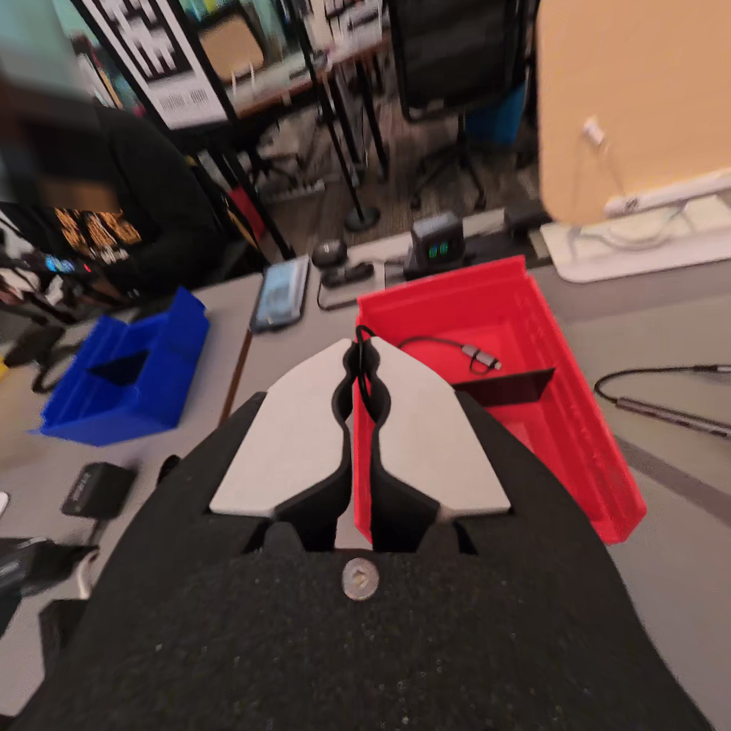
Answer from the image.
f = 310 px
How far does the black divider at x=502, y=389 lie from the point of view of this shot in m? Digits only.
0.343
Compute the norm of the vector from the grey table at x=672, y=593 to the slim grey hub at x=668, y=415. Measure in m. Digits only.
0.160
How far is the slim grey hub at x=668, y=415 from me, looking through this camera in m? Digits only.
0.314
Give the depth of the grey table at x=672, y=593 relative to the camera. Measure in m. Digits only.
0.253
